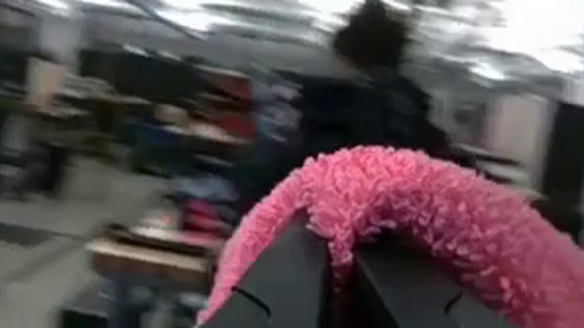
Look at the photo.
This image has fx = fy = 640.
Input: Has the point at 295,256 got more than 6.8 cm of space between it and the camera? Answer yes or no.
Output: Yes.
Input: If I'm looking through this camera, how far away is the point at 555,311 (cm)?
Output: 9.3
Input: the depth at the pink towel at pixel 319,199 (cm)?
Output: 9.7
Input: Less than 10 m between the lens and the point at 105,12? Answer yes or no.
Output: Yes.
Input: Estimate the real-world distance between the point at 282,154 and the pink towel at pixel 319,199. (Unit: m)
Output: 0.294
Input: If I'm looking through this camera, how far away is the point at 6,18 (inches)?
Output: 217.4
